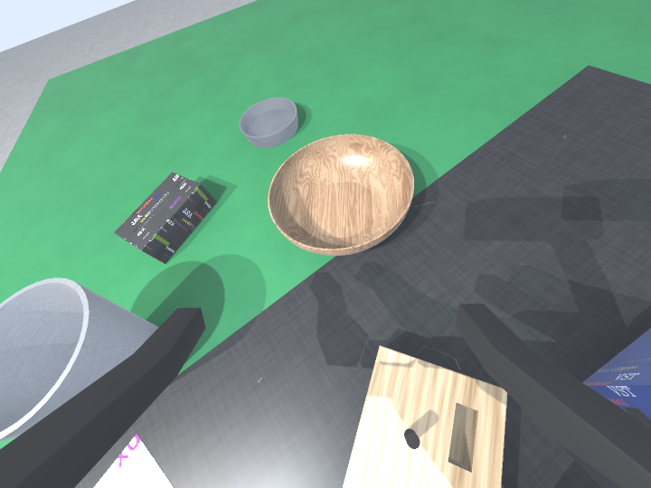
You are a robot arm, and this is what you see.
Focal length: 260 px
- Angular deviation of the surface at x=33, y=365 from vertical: 9°
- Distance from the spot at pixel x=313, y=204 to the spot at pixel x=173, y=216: 12.5 centimetres
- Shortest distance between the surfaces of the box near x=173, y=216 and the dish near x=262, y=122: 7.8 centimetres
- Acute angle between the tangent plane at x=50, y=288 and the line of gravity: 10°
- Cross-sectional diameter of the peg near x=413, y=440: 0.6 centimetres
